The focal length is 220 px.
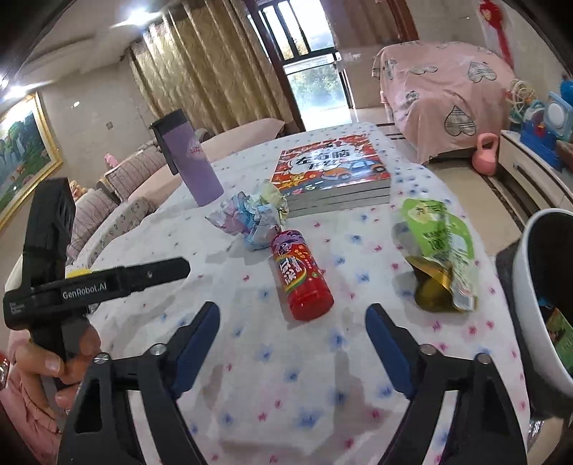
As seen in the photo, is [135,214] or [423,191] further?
[135,214]

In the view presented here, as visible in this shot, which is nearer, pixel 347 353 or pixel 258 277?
pixel 347 353

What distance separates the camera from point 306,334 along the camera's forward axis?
162mm

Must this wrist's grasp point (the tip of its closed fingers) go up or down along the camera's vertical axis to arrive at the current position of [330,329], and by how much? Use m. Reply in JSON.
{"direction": "down", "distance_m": 0.028}

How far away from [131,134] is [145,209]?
1.51 metres

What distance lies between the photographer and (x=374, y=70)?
139.5cm

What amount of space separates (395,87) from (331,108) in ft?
6.96

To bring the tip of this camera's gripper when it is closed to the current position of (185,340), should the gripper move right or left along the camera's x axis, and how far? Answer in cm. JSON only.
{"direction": "left", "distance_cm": 4.4}

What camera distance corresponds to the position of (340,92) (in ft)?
9.10

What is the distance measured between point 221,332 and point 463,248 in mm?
232

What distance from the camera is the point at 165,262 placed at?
5.86 inches

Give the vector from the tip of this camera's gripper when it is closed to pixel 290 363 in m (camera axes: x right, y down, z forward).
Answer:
(-0.002, 0.052, 0.018)

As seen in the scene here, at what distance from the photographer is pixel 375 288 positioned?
0.558 feet

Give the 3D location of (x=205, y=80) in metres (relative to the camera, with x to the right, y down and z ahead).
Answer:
(-0.888, -1.706, 1.678)

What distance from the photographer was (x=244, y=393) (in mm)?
137

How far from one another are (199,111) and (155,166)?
76.6cm

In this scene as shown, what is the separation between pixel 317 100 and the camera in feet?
9.70

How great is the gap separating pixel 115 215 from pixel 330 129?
175.5 cm

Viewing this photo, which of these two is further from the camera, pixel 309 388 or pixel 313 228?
pixel 313 228

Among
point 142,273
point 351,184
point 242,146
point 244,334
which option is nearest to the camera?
point 142,273

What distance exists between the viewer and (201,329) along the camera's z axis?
3.54 inches

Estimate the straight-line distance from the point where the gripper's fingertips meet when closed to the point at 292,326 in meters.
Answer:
0.05

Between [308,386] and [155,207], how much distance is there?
1.86 metres

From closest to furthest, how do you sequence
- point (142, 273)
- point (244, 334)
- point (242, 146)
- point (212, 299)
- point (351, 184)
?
point (142, 273), point (244, 334), point (212, 299), point (351, 184), point (242, 146)

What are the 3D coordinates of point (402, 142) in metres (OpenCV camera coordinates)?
(0.898, -0.831, 1.476)

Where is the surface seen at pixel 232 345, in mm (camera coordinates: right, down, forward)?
(-51, 87, 173)

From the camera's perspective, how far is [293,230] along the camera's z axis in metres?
0.22
